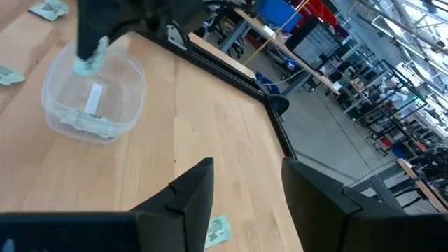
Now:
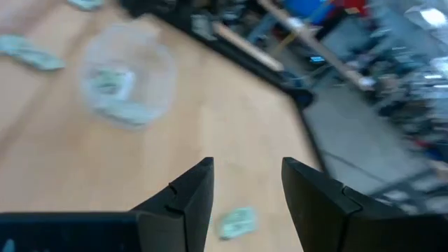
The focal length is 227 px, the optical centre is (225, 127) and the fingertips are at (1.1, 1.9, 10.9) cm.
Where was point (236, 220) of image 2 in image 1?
[211, 230]
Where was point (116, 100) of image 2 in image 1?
[84, 114]
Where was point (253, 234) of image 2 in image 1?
[228, 243]
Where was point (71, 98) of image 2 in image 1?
[35, 113]
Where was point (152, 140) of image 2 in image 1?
[122, 153]
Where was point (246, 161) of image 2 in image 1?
[221, 169]
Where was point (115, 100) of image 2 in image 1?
[83, 114]
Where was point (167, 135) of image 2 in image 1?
[139, 147]
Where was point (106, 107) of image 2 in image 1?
[73, 122]
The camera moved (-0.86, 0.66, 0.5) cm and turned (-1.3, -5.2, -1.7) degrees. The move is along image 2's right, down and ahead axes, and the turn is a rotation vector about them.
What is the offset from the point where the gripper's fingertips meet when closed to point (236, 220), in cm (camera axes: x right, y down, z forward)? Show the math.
Same point in image 1: (211, 230)
Lens distortion: small
Without the rotation = (211, 230) rotated by (1.3, 5.2, 1.7) degrees = (229, 223)
Shift in x = 229 - 236 = -7 px, too small to triangulate
Depth ≈ 28.3 cm
Right of the camera = (x - centre x) · depth / focal length = (236 - 225) · 28.3 / 227 = 1.4 cm
Down from the camera = (y - centre y) · depth / focal length = (220 - 127) · 28.3 / 227 = 11.6 cm
From the fingertips = (right, down, depth) - fingertips = (1.4, 11.6, 28.3) - (1.1, 1.9, 10.9) = (0.3, 9.7, 17.4) cm
Would closing now pinch that exact spot? no
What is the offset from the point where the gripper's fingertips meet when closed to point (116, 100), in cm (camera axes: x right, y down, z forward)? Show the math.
Same point in image 1: (84, 114)
Lens distortion: small
Without the rotation = (84, 114) rotated by (1.3, 5.2, 1.7) degrees = (111, 106)
Shift in y = 106 - 100 = 6 px, too small to triangulate
Depth ≈ 27.3 cm
Right of the camera = (x - centre x) · depth / focal length = (116 - 225) · 27.3 / 227 = -13.1 cm
Down from the camera = (y - centre y) · depth / focal length = (100 - 127) · 27.3 / 227 = -3.2 cm
From the fingertips = (right, down, depth) - fingertips = (-13.1, -3.2, 27.3) - (1.1, 1.9, 10.9) = (-14.2, -5.1, 16.4) cm
Would closing now pinch that exact spot? no
